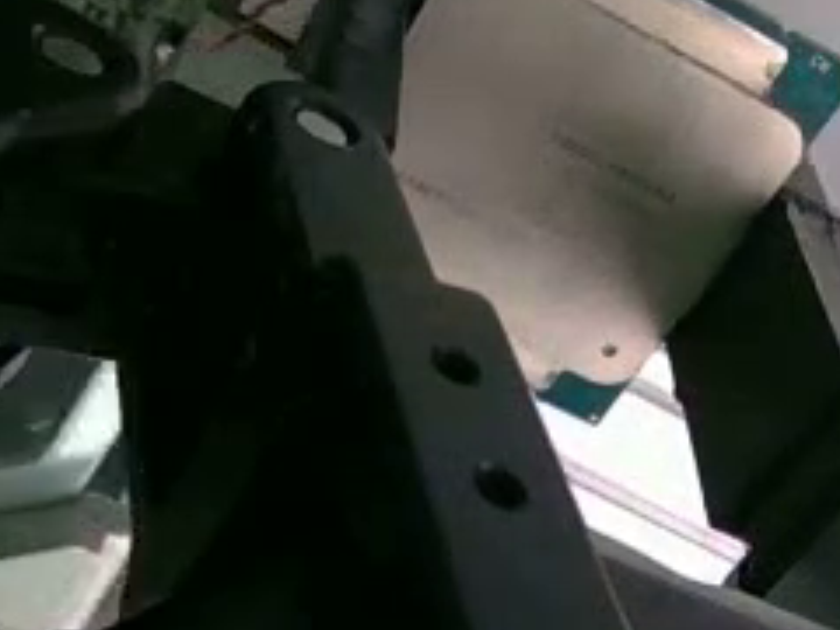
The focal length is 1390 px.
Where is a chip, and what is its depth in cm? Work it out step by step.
Position in the image: (603, 162)
Opposite edges: (403, 63), (732, 250)
Size in pixels = √((732 − 403)² + (250 − 63)²) = 378 px
Actual size ≈ 4.0 cm
Depth = focal length × actual size / size in pixels = 1390 × 4.0 / 378 = 14.7 cm
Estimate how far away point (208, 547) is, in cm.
9.3
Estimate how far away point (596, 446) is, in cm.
44.0
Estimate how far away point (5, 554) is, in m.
0.249
